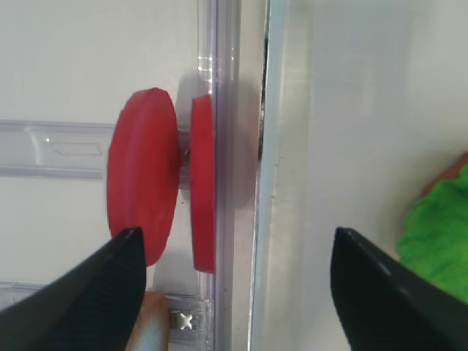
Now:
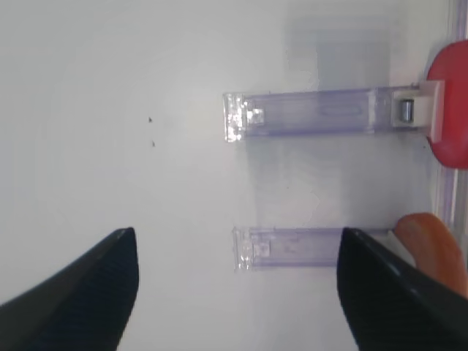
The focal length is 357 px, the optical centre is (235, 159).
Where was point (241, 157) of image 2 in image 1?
out of view
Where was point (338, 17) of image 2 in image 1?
[66, 32]
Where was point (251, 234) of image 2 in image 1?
out of view
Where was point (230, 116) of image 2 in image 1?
out of view
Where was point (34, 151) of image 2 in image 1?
out of view
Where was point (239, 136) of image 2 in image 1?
out of view
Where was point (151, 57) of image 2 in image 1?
out of view
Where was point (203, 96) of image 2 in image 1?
out of view
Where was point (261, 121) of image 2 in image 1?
out of view
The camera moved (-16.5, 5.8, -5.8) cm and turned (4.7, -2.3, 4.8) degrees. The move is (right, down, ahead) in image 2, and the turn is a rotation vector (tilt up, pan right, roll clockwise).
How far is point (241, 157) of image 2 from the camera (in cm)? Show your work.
Same point in image 1: out of view, so can't triangulate
Estimated depth ≈ 29.4 cm
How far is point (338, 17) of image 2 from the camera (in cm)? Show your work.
Same point in image 1: (66, 32)
Lens distortion: small
With the camera's turn undone = (66, 32) rotated by (-4.7, 2.3, -4.8) degrees = (79, 79)
Parallax in x = 79 − 338 = -259 px
Pixels from centre = 79 − 235 = -156 px
Depth = (focal length × move right − pixels from centre × move ahead) / parallax = (357 × (-16.5) − (-156) × (-5.8)) / (-259) = (-5890.5 − 904.8) / (-259) = -6795.3 / (-259) = 26.2 cm
